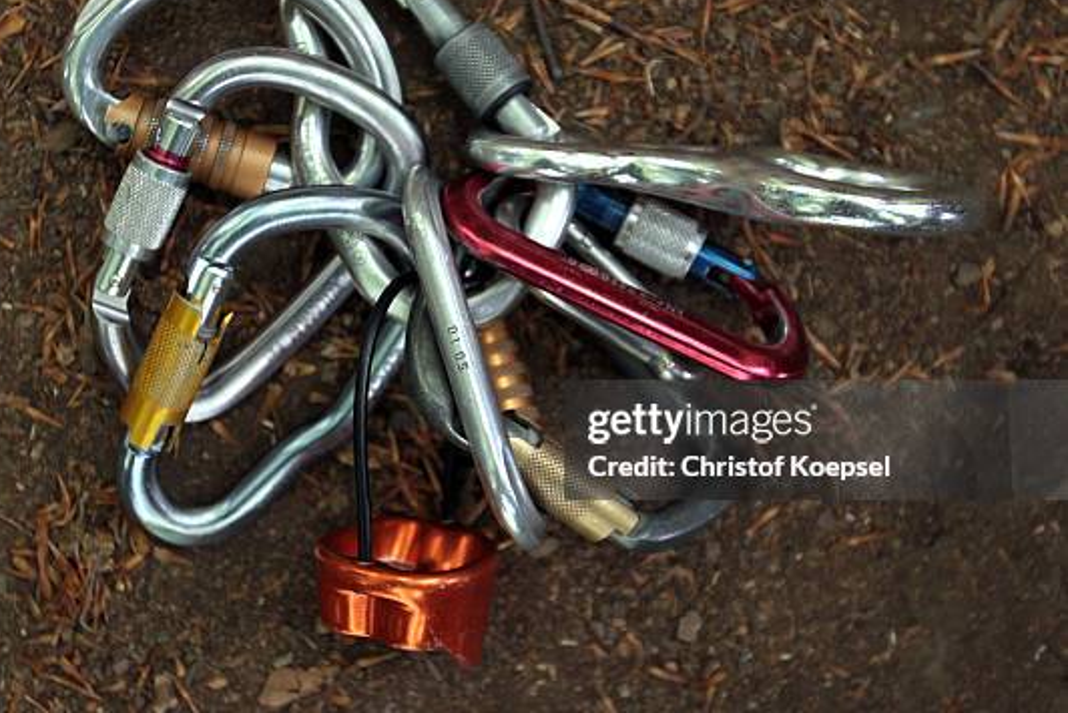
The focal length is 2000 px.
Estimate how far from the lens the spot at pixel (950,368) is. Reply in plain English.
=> Maybe 585 mm.
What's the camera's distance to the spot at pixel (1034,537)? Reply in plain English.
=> The camera is 587 mm from the spot at pixel (1034,537).
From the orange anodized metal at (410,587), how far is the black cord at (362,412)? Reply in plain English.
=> Close to 50 mm.
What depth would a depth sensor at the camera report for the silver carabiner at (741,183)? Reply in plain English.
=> 541 mm, roughly.
